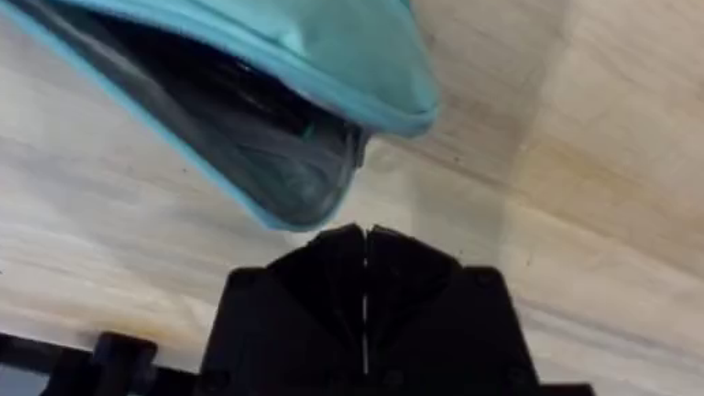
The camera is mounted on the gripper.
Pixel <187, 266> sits 35.1 centimetres from the camera.
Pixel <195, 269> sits 35.2 centimetres from the camera.
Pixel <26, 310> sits 38.4 centimetres from the camera.
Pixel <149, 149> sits 27.7 centimetres from the camera.
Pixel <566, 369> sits 46.9 centimetres from the camera.
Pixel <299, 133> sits 20.9 centimetres from the camera.
